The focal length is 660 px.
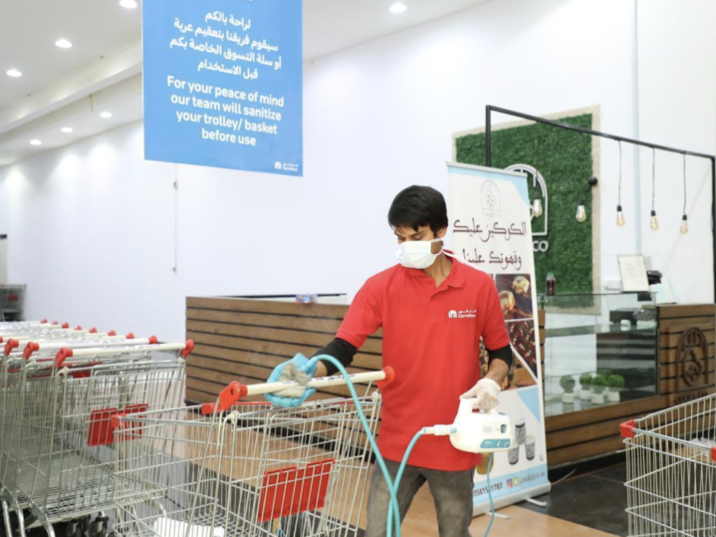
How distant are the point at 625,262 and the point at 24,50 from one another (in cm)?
802

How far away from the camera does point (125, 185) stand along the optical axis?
41.6 ft

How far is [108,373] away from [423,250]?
6.09 feet

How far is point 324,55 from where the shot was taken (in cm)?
913

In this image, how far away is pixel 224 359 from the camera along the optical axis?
20.7 feet

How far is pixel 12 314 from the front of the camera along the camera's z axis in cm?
1640

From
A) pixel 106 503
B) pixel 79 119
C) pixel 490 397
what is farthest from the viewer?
pixel 79 119

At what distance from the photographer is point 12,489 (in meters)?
3.14

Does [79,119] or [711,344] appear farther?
[79,119]

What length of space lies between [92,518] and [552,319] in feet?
10.0

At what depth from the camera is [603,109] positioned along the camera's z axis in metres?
6.35

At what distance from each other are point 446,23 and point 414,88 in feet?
2.63

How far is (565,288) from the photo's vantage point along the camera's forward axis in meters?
6.61

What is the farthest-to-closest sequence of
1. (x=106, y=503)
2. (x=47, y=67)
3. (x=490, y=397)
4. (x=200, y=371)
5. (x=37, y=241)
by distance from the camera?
(x=37, y=241)
(x=47, y=67)
(x=200, y=371)
(x=106, y=503)
(x=490, y=397)

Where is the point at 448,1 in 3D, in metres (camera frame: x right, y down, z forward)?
(0.98, -2.89, 7.18)

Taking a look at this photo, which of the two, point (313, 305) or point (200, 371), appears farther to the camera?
point (200, 371)

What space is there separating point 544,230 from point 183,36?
4368 mm

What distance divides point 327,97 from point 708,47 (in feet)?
15.9

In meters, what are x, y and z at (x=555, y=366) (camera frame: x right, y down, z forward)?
(1.34, 0.66, 4.51)

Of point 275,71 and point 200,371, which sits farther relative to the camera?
point 200,371

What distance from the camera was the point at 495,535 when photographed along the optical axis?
345 cm

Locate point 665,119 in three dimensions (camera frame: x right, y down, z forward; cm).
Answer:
(280, -136, 603)

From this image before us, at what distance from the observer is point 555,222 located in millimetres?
6737
